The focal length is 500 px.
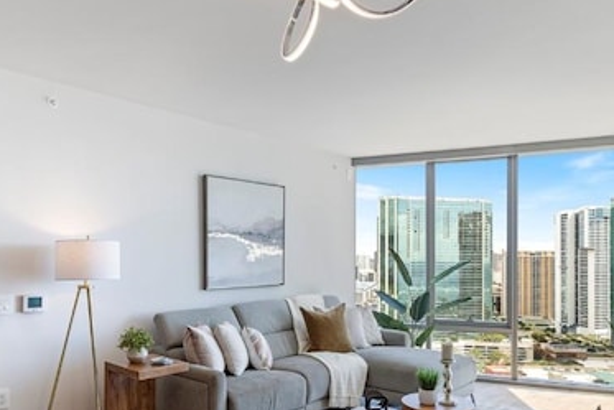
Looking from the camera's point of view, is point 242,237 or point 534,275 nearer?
point 242,237

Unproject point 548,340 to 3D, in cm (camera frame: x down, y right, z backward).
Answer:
(144, 254, -536)

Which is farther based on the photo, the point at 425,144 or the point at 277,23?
the point at 425,144

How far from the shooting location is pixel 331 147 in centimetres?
568

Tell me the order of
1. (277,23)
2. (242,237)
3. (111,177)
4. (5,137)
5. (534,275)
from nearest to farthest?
1. (277,23)
2. (5,137)
3. (111,177)
4. (242,237)
5. (534,275)

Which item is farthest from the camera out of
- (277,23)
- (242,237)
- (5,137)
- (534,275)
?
(534,275)

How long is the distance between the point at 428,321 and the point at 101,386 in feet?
11.8

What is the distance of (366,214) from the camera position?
20.6 ft

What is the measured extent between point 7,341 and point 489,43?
3383 millimetres

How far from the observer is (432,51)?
9.93 ft

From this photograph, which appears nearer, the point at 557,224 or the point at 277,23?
the point at 277,23

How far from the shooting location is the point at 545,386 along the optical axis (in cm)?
524

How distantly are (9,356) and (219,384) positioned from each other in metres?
1.36

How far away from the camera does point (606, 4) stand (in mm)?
2537

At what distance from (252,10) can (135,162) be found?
5.99ft

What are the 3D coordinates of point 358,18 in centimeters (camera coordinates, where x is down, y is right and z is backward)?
(-90, 24, -260)

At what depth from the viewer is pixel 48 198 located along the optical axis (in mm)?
3288

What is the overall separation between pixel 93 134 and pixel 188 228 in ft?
3.53

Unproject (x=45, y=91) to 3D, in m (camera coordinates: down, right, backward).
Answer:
(-0.75, -1.76, -3.34)

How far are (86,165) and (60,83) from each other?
0.57m

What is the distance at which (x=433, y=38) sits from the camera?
2.84m

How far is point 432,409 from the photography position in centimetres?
310

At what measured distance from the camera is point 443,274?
544 cm
